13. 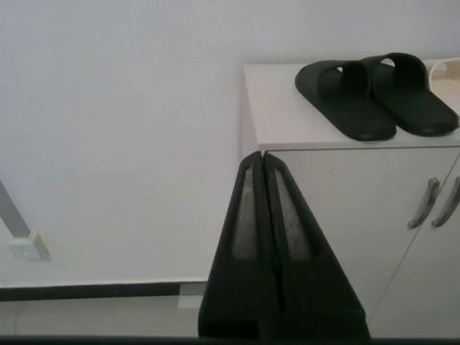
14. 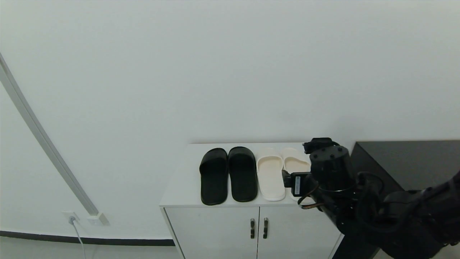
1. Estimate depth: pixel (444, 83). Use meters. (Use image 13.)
Its depth is about 0.482 m.
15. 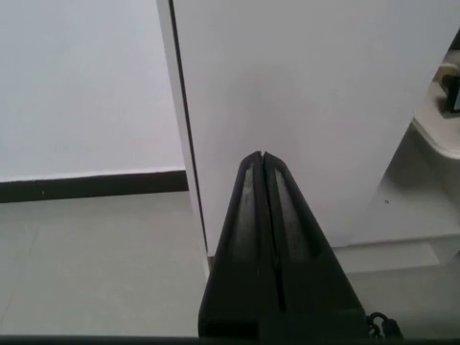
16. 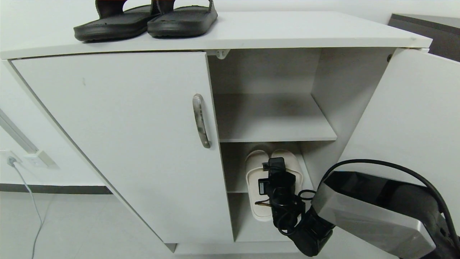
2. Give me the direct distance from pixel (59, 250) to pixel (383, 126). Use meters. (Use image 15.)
The distance is about 0.680 m.
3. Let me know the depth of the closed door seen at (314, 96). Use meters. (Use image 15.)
Depth: 0.299 m.
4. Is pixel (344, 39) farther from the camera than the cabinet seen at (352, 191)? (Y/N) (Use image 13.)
Y.
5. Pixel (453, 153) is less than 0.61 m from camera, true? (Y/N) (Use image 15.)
Y.
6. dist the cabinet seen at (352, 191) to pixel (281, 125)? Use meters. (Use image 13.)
Straight line: 0.134 m.
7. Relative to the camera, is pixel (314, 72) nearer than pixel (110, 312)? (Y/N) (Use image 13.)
Y.
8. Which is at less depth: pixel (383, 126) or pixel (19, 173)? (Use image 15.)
It's pixel (383, 126).
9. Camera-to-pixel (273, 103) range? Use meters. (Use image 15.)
Estimated at 0.302 m.
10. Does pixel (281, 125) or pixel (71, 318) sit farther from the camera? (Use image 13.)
The more distant is pixel (71, 318).
